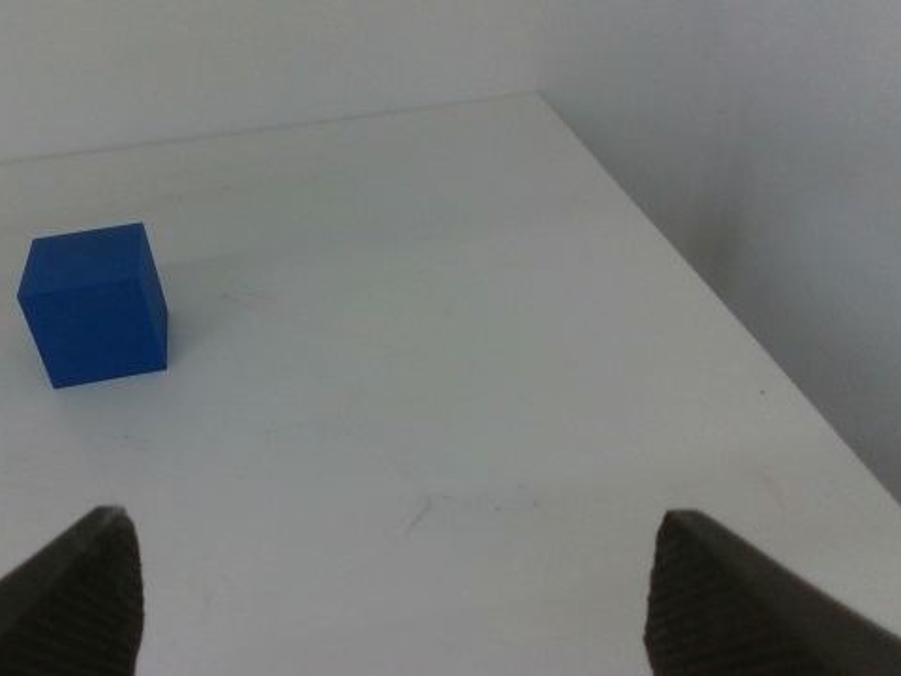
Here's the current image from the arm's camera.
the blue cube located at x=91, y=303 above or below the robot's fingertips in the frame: above
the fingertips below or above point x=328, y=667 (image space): above
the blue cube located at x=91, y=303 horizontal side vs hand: left
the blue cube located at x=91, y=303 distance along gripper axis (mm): 243
